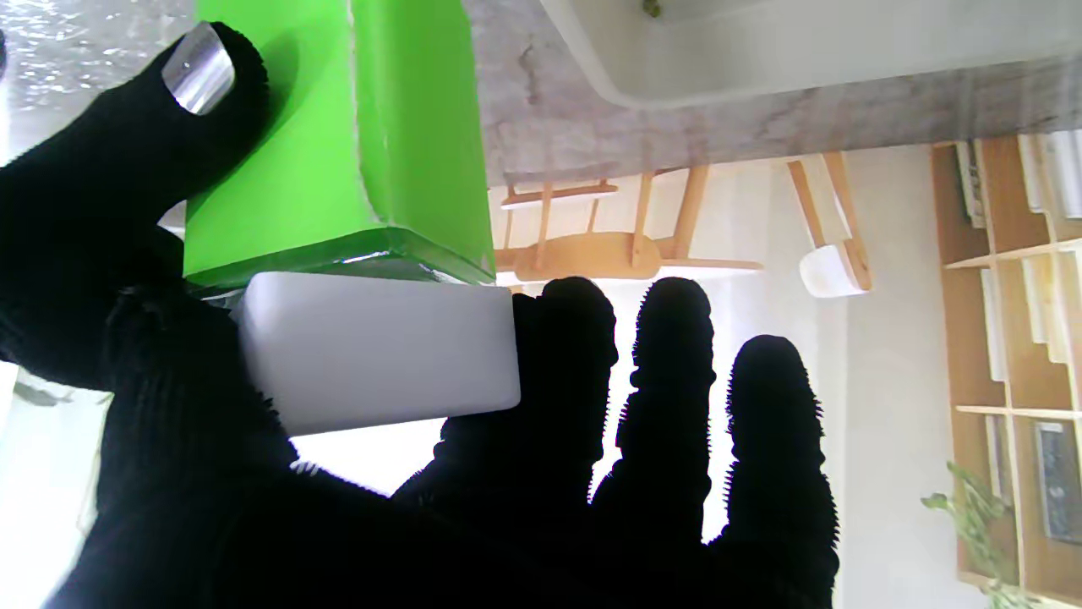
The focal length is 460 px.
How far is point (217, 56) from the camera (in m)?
0.08
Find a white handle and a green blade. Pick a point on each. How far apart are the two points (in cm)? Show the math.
White handle: pixel (381, 356), depth: about 8.2 cm
Green blade: pixel (338, 128), depth: about 9.6 cm
Gap in the image plane: about 4.8 cm
Depth gap = 9.6 - 8.2 = 1.4 cm
Straight-line distance = sqrt(gap in the image plane^2 + depth gap^2) = sqrt(4.8^2 + 1.4^2) = 5.0 cm
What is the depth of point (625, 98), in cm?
25.9
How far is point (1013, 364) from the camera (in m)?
0.33
